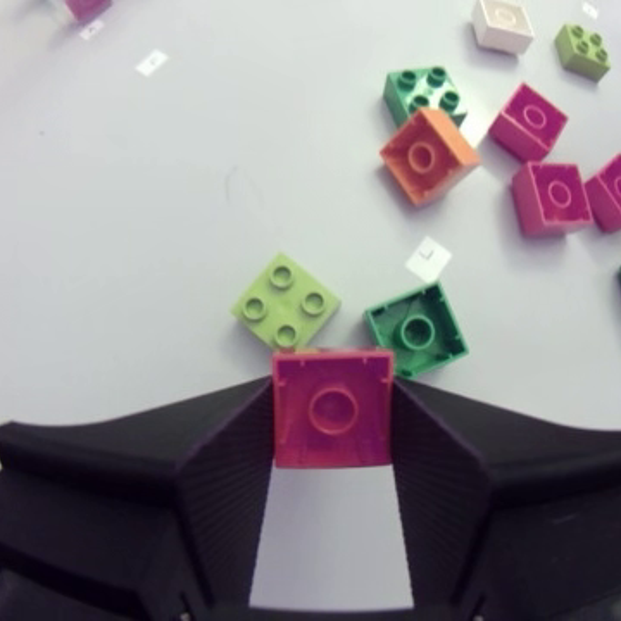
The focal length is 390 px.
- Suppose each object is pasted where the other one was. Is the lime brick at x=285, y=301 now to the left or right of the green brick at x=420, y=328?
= right
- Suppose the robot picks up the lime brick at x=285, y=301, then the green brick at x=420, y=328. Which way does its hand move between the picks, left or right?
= right
